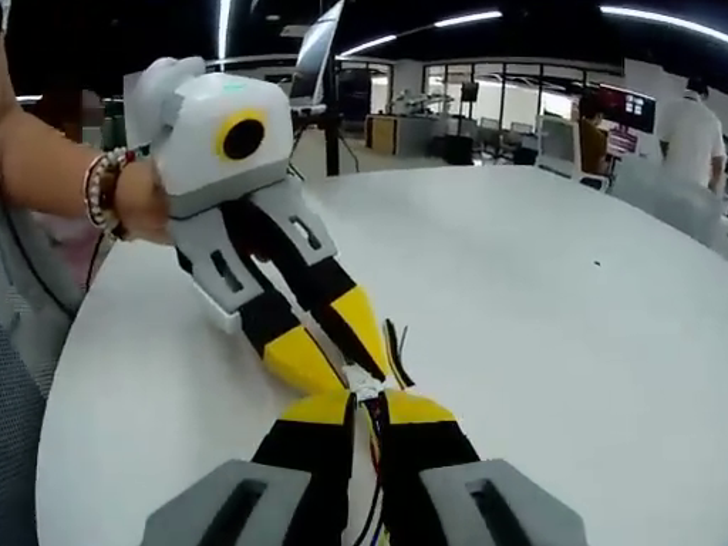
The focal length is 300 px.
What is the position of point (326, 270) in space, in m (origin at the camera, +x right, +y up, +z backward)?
(-0.020, 0.001, -0.161)

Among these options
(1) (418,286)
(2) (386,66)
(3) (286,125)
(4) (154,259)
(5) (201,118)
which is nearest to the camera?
(5) (201,118)

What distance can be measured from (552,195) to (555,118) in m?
1.602

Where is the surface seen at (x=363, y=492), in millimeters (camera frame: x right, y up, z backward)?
(0, -108, -118)

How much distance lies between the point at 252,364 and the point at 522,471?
0.594ft

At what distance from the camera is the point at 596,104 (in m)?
1.526

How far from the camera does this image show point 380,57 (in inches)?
200.03

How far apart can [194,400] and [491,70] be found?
637.0 cm

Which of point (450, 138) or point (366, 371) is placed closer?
point (366, 371)

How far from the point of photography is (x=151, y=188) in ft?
0.453

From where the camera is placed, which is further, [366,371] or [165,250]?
[165,250]

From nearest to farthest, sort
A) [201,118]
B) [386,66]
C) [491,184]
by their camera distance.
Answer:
[201,118]
[491,184]
[386,66]

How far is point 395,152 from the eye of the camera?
4663 mm

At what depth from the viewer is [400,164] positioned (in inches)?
164.71

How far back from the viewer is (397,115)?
4486 millimetres

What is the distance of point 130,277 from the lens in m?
0.273

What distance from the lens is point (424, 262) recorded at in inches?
12.28

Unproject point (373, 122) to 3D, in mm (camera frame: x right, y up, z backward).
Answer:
(168, 2614, -4781)

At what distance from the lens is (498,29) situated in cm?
348.4

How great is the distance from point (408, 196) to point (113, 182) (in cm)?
45.3

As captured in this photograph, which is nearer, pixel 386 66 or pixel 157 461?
pixel 157 461

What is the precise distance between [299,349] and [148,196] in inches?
4.93

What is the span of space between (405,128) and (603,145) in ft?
11.356
